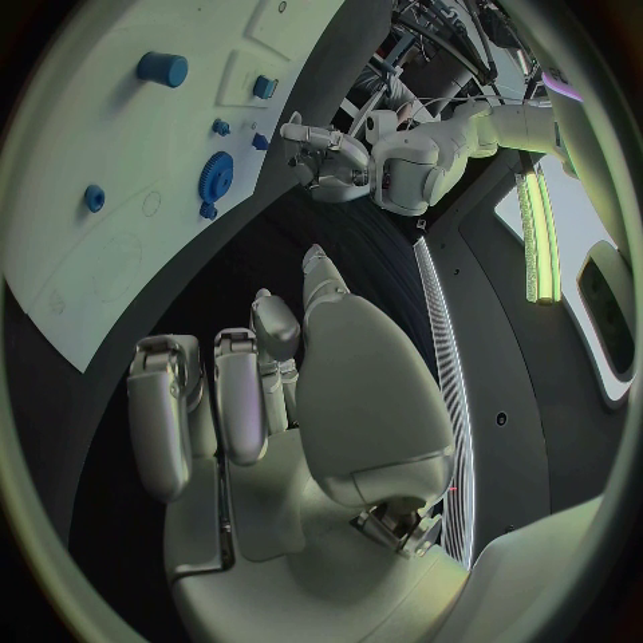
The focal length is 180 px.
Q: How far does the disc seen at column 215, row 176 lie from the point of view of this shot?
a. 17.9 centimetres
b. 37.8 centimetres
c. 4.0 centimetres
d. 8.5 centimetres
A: a
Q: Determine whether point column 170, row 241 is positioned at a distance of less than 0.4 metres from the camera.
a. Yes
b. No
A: a
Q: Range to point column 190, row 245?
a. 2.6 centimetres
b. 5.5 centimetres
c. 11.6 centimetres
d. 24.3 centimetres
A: d
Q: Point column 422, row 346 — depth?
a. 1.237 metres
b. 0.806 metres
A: a
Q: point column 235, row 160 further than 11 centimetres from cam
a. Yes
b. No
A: a
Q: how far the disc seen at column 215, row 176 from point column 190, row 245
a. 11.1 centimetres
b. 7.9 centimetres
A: a
